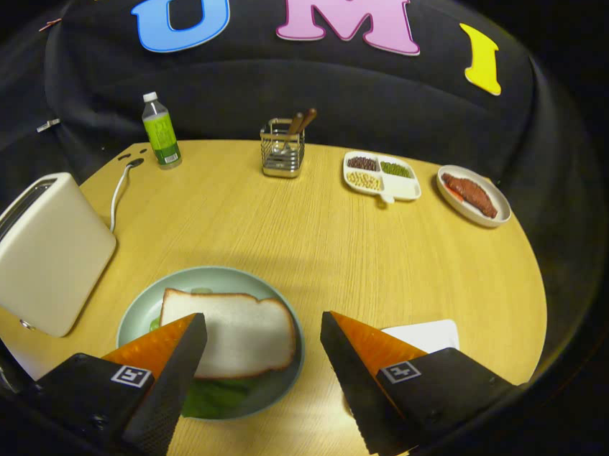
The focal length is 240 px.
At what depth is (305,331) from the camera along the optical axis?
9.00 inches

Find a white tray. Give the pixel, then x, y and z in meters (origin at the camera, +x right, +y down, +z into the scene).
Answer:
[427,334], at (0.147, 0.136, 0.218)

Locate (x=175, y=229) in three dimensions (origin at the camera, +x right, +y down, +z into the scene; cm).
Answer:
(-20.2, 0.3, 33.4)

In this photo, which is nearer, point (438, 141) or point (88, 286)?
point (88, 286)

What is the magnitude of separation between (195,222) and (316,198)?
0.211 m

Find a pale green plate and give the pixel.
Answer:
[212, 278]

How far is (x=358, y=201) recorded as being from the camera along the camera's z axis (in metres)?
0.411

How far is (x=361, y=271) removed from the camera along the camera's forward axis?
0.296m

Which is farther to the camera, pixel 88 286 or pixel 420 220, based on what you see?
pixel 420 220

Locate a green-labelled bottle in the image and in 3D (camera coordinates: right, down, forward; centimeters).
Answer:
[161,131], at (-30.1, -24.5, 40.3)

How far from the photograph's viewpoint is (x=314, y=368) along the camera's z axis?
0.197 meters

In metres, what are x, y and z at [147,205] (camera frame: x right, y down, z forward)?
(-0.299, -0.050, 0.378)

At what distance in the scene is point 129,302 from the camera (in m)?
0.222

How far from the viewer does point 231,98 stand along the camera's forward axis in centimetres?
52.3

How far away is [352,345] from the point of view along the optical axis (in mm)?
105

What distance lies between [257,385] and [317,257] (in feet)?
0.638

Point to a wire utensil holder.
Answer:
[283,147]

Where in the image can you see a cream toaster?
(44,253)

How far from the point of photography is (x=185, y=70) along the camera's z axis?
44.5 cm

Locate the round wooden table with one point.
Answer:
(316,232)

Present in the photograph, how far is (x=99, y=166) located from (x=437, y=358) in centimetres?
111.6
